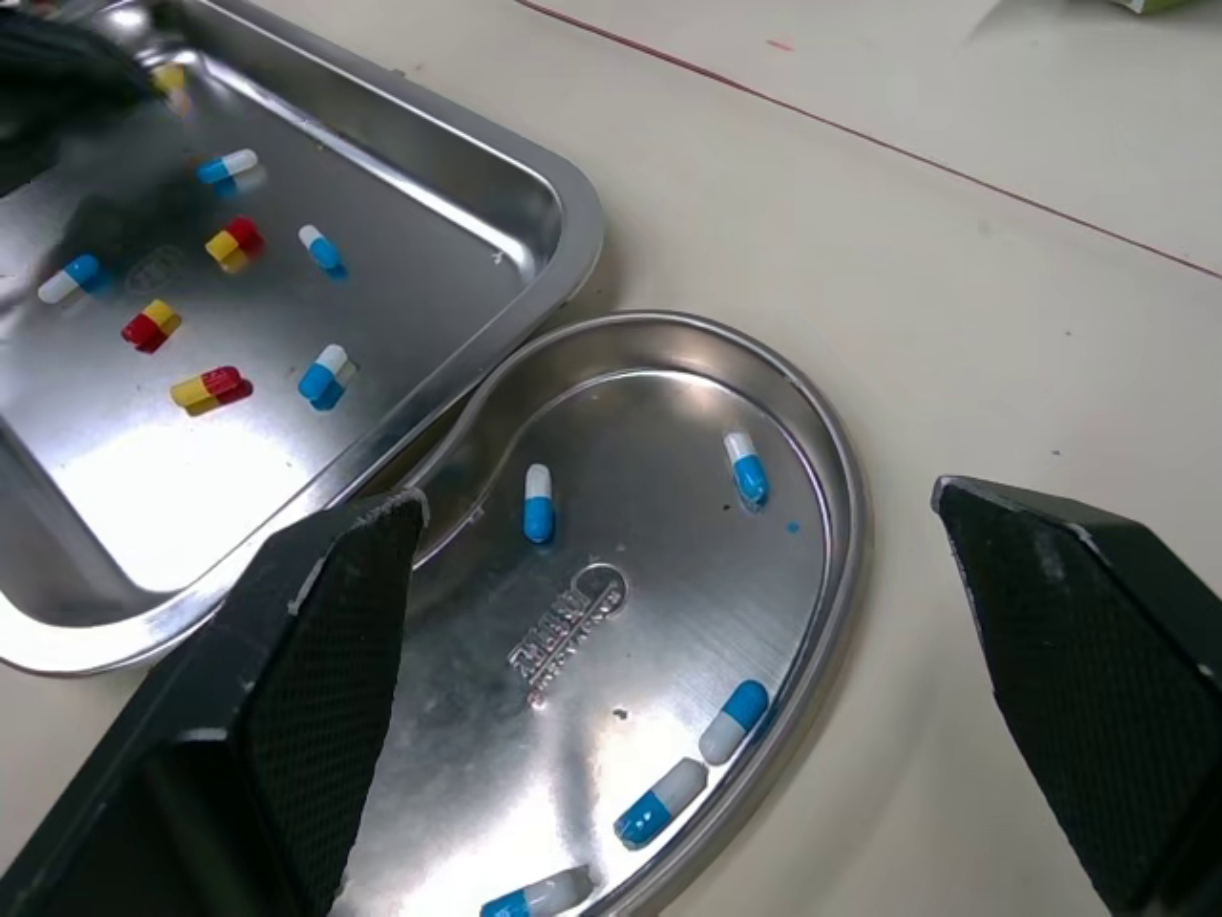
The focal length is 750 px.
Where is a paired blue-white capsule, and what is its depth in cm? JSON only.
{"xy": [745, 459], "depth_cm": 19.6}
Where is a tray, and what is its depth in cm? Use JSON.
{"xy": [138, 505], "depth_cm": 22.0}
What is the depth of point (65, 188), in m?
0.309
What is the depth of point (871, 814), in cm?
15.2
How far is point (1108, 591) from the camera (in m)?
0.068
